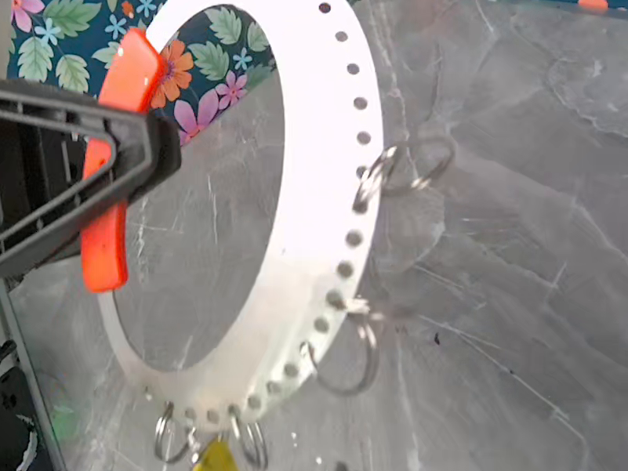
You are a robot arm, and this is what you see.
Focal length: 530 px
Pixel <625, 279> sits 44.2cm from the camera.
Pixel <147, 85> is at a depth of 14.7cm.
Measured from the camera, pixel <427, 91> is 64.7cm away.
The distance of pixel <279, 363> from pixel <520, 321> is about 33.1cm.
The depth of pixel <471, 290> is 46.9cm.
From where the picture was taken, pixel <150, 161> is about 14.6cm away.
